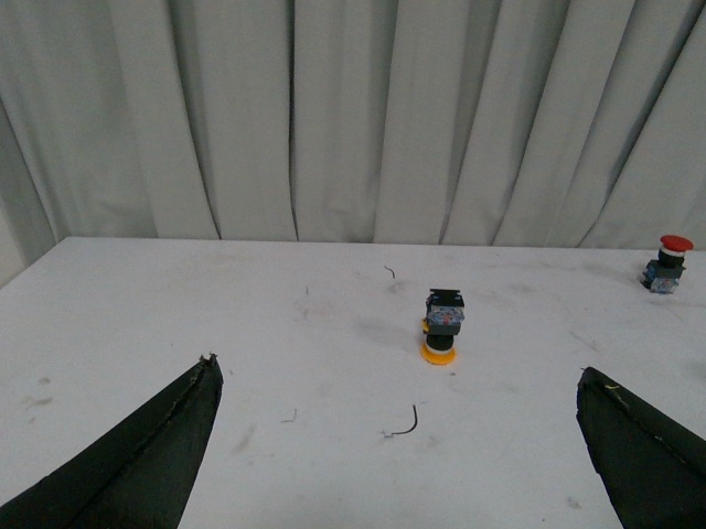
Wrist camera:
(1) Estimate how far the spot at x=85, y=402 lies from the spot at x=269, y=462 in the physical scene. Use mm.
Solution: 195 millimetres
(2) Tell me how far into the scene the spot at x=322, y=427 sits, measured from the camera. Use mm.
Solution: 397 millimetres
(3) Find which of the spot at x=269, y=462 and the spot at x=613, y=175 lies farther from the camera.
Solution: The spot at x=613, y=175
